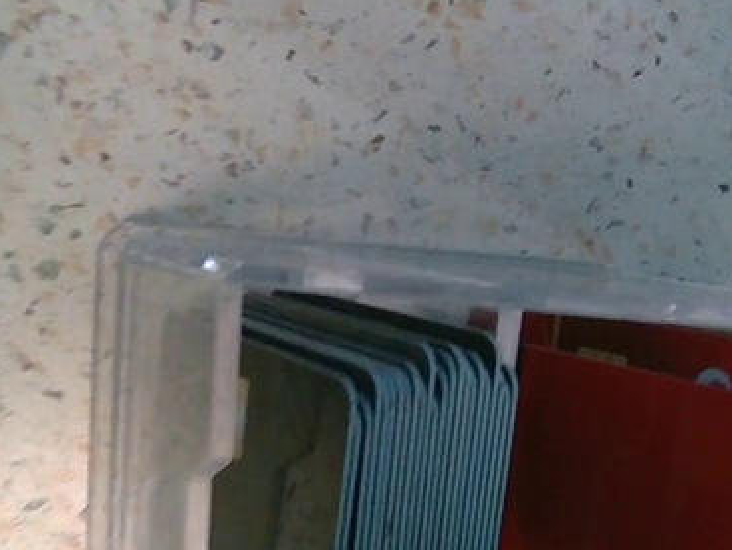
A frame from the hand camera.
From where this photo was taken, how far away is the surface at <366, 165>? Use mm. around 139 mm
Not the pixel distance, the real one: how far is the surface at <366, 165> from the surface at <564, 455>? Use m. around 0.062 m
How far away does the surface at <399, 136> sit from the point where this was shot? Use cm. around 14.0 cm
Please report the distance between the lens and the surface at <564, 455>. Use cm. around 10.5 cm
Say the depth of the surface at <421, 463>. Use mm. around 85 mm
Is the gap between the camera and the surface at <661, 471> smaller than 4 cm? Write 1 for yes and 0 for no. 0
